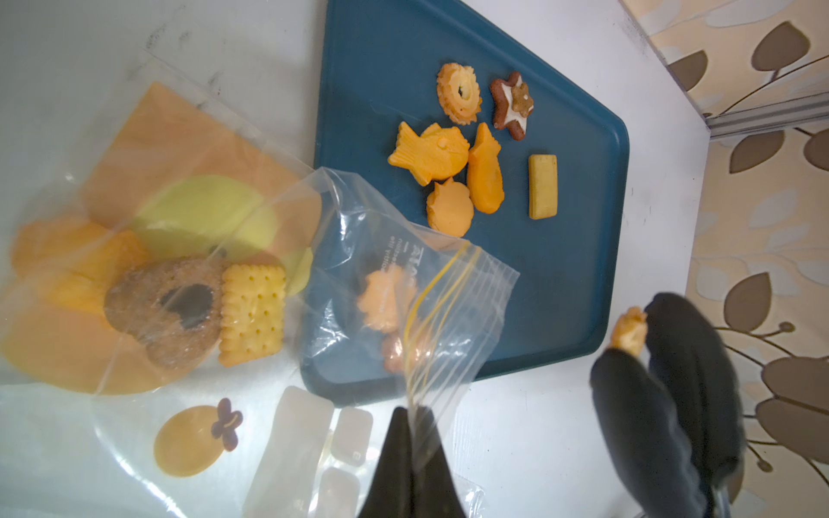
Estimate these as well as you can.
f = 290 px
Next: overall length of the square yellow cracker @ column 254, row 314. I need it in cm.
5.0 cm.
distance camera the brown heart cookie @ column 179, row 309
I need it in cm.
13.8 cm.
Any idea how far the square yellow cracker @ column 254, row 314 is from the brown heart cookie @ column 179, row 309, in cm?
3.2 cm.
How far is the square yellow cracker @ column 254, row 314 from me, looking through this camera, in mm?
151 mm.
